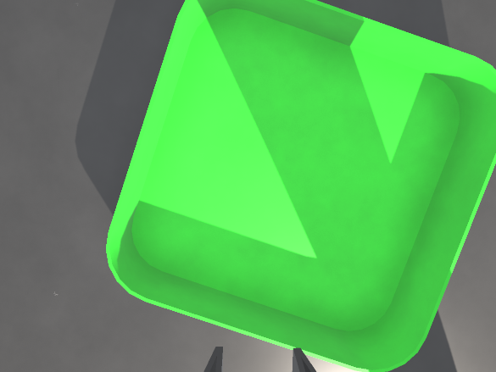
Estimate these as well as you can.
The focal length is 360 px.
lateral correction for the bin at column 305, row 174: Right.
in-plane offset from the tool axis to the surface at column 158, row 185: 0.086 m to the left, 0.045 m up.
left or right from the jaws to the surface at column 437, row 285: Right.
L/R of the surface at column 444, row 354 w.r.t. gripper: Right.
